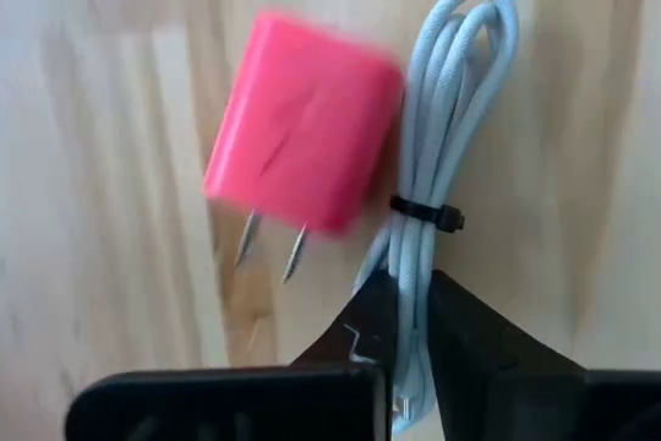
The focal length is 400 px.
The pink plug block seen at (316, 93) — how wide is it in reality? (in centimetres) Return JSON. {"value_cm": 3.1}
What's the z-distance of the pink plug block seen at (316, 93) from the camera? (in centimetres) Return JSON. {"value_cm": 7.5}
